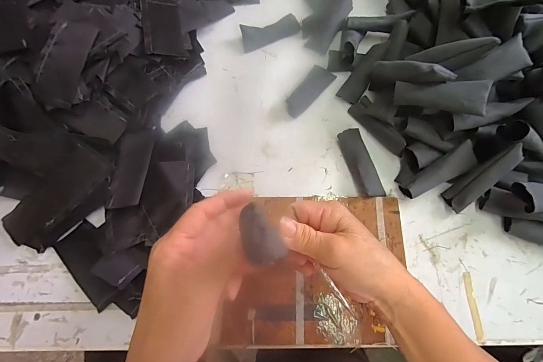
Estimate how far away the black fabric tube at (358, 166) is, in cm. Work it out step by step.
Endpoints: (345, 129), (374, 196)
Real size ~ 10.3 cm
Apparent size = sqrt((374 - 345)**2 + (196 - 129)**2) = 73 px
Focal length ~ 280 px
Depth = focal length * real size / apparent size = 280 * 10.3 / 73 = 39.5 cm
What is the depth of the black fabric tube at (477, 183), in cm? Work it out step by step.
Endpoints: (449, 205), (522, 144)
Real size ~ 12.1 cm
Apparent size = sqrt((522 - 449)**2 + (205 - 144)**2) = 95 px
Depth = focal length * real size / apparent size = 280 * 12.1 / 95 = 35.7 cm
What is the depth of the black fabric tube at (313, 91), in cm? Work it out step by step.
Endpoints: (328, 70), (287, 113)
Real size ~ 9.6 cm
Apparent size = sqrt((328 - 287)**2 + (113 - 70)**2) = 59 px
Depth = focal length * real size / apparent size = 280 * 9.6 / 59 = 45.6 cm
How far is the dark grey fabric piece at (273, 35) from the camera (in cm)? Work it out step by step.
Endpoints: (242, 39), (301, 26)
Real size ~ 10.6 cm
Apparent size = sqrt((301 - 242)**2 + (39 - 26)**2) = 60 px
Depth = focal length * real size / apparent size = 280 * 10.6 / 60 = 49.5 cm
